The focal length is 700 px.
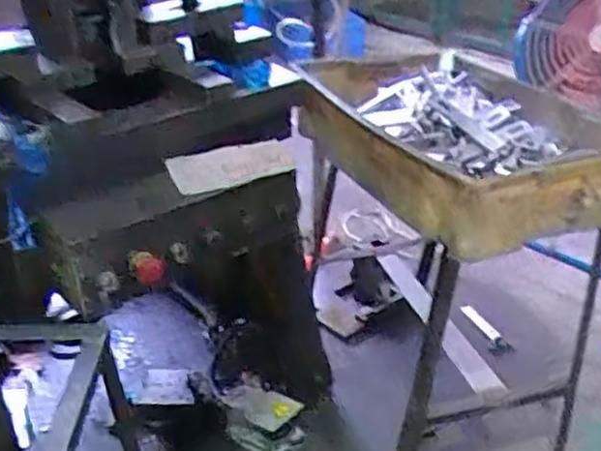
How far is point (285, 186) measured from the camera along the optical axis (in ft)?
3.808

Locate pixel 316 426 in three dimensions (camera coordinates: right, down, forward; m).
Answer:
(0.040, 0.488, 1.708)

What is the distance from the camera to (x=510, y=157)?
1.148 meters

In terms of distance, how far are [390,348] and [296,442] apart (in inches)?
16.06

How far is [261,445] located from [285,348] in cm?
29.8

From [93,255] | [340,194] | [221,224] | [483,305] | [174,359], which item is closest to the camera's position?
[93,255]

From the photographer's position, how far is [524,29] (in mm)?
1794

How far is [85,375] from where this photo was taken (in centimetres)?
79.2

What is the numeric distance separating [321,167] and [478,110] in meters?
0.380

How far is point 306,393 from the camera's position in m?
1.678

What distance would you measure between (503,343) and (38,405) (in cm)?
114.6

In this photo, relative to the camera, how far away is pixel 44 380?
1672 millimetres

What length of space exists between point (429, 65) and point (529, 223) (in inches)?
19.67

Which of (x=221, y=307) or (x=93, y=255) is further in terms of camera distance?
(x=221, y=307)

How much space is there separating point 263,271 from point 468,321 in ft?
1.873

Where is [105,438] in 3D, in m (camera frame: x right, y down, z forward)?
(-0.413, 0.452, 1.496)

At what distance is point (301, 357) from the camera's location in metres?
1.714

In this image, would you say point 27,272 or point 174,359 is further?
point 174,359

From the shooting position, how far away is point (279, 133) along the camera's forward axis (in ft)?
4.074

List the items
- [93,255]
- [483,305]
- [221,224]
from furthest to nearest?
[483,305] → [221,224] → [93,255]

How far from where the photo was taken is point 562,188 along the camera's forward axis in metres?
1.012

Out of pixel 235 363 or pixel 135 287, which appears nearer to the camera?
pixel 135 287

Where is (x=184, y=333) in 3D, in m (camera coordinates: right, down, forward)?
(-0.282, 0.262, 1.712)
